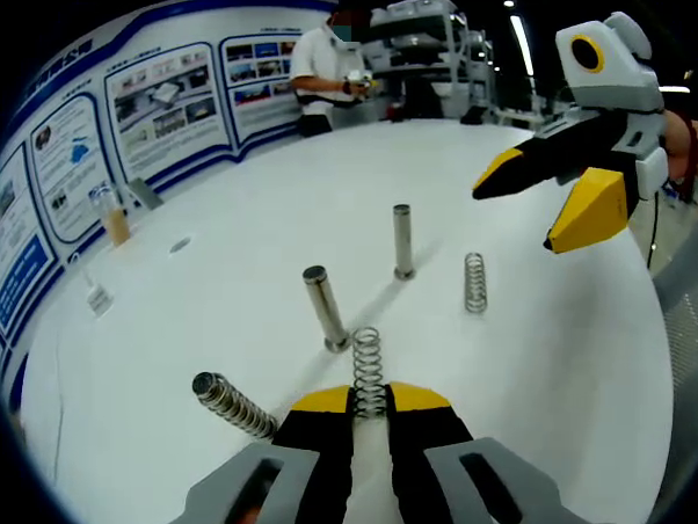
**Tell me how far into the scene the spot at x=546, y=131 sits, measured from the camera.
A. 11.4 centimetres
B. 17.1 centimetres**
A.

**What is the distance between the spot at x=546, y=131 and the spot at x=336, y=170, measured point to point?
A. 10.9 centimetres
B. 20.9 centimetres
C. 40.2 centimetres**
C.

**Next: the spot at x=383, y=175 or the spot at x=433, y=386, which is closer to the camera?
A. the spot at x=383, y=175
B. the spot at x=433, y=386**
B.

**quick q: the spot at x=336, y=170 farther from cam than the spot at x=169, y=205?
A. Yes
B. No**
B.

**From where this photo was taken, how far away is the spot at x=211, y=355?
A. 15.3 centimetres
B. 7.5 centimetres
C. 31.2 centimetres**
A.

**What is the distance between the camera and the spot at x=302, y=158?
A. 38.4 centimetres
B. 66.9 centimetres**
B.

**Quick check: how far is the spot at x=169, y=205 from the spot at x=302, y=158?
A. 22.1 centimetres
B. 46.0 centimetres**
B.

